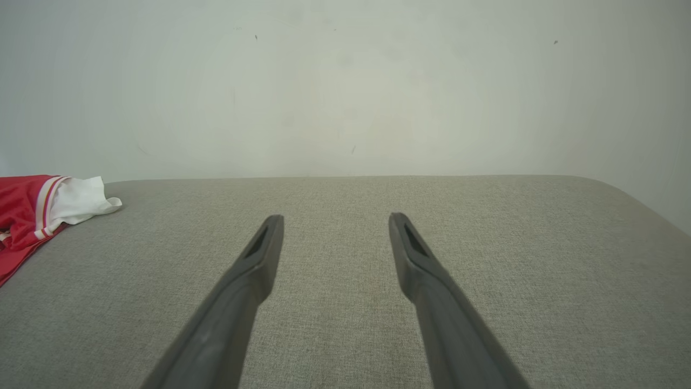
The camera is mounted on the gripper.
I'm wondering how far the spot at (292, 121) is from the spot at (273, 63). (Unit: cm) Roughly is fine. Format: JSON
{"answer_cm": 12}
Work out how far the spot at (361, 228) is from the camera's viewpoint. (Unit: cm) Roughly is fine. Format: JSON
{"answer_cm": 31}
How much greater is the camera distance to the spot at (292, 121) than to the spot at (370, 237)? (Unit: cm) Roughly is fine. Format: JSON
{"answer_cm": 28}
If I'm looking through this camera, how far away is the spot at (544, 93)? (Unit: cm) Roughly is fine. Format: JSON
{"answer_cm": 48}
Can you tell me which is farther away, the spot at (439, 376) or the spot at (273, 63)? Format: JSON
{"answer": "spot at (273, 63)"}
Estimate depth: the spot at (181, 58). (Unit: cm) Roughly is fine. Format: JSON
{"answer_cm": 54}
